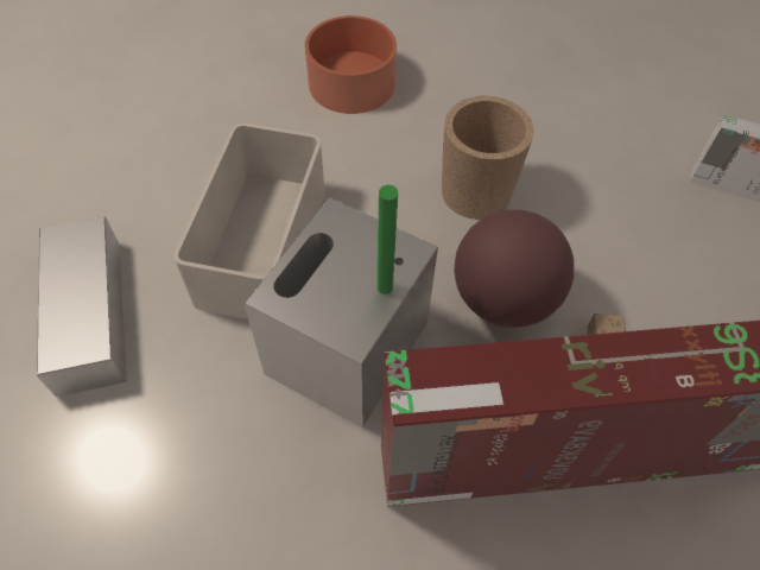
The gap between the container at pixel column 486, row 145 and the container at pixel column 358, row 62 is 0.078m.
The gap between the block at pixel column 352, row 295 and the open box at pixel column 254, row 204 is 0.011m.
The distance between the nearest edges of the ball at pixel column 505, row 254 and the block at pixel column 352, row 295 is 0.016m.
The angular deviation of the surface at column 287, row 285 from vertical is 0 degrees.
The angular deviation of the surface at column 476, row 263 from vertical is 37 degrees.
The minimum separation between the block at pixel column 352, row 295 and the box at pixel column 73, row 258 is 0.076m.
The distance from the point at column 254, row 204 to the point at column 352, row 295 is 0.153m.
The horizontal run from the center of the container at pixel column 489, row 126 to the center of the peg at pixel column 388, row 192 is 0.141m.
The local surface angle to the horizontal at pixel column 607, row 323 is 0 degrees.
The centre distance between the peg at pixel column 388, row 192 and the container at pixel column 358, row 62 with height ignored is 0.233m.
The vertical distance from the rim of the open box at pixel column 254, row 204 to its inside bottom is 0.045m.
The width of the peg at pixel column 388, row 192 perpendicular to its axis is 0.008m.
